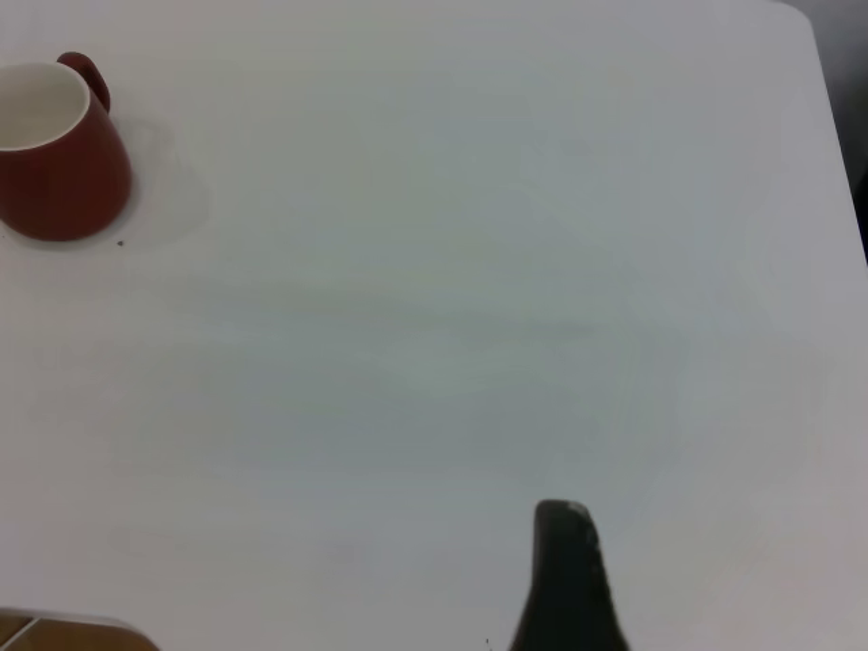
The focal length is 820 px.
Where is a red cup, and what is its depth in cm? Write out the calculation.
Pixel: (64, 162)
Endpoints: (65, 53), (65, 239)
Size in the image = 239 - 53 = 186 px
Real size ~ 12.4 cm
Depth = focal length * real size / size in the image = 820 * 12.4 / 186 = 54.7 cm
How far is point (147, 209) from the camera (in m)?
0.579
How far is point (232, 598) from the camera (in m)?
0.451
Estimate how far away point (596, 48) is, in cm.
67.4
